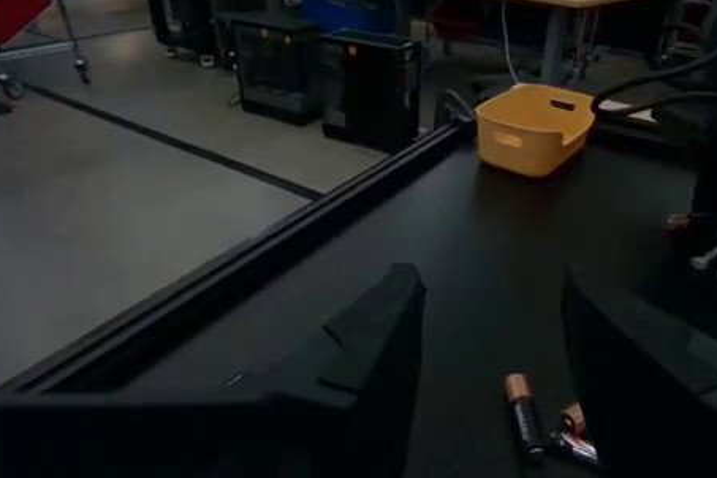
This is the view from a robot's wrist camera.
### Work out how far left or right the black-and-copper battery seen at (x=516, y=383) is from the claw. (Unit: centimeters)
3.6 cm to the right

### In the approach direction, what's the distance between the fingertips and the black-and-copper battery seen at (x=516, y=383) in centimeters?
approximately 14.9 cm

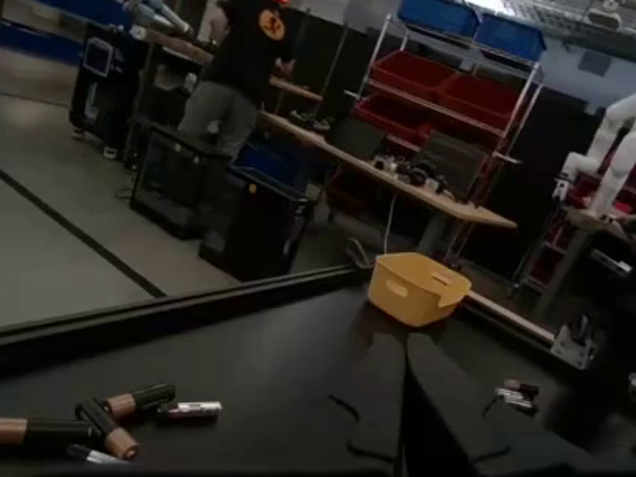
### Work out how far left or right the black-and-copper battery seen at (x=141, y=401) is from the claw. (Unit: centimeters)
14.5 cm to the left

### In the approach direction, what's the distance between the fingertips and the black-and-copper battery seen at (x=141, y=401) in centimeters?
approximately 18.2 cm

